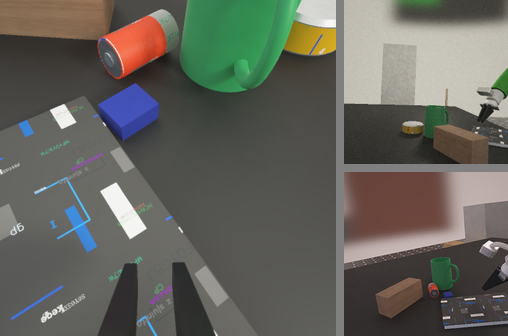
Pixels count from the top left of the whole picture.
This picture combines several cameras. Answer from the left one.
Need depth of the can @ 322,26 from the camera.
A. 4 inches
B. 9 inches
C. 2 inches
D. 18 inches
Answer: B
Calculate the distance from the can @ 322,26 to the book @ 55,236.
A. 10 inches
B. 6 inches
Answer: A
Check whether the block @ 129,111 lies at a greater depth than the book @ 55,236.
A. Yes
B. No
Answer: A
